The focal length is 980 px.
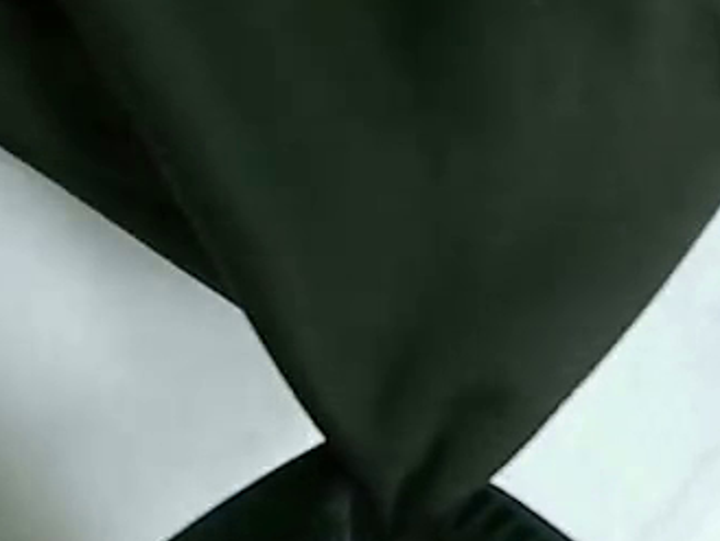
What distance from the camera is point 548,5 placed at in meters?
0.126

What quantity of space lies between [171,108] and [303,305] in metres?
0.030

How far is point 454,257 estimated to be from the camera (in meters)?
0.134

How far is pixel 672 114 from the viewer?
0.129 m

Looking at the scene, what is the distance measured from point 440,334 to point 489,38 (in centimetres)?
3.9

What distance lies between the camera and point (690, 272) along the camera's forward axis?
0.138 metres

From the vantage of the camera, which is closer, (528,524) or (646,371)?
(528,524)

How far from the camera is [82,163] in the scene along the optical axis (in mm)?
132

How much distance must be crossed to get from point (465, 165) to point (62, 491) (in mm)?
79

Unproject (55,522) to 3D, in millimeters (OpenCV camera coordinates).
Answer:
(-47, 39, 154)

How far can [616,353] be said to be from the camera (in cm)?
14.2

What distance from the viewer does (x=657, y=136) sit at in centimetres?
12.9

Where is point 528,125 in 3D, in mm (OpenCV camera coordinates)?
(22, -19, 130)

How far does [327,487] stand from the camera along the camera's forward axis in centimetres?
12.2

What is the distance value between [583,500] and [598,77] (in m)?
0.064

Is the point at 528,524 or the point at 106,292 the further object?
the point at 106,292

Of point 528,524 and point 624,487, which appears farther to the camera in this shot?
point 624,487

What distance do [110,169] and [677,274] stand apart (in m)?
0.079

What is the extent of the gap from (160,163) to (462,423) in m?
0.052

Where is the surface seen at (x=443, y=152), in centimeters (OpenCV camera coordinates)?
(1.1, -1.6, 13.2)

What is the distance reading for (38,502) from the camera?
153 mm
